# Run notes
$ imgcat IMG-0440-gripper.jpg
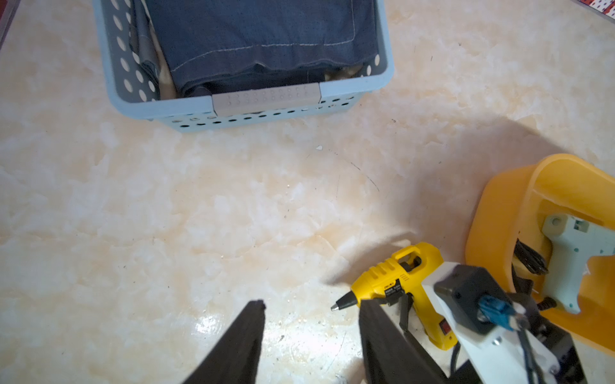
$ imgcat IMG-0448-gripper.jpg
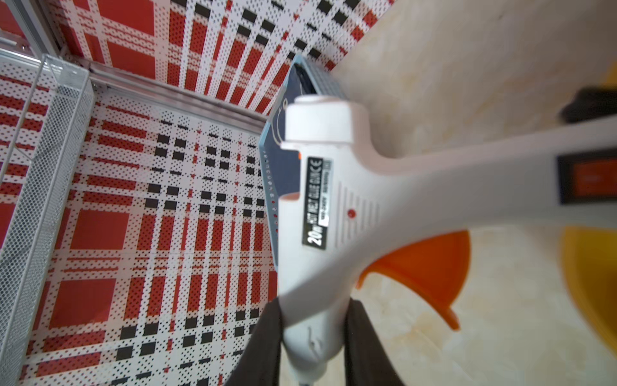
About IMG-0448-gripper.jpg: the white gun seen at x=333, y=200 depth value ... 6.7 centimetres
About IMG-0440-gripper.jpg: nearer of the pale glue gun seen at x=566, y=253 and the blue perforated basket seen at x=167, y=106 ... The blue perforated basket
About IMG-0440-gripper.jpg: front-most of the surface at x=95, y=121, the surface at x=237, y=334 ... The surface at x=237, y=334
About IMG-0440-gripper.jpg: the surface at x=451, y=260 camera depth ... 26.8 centimetres
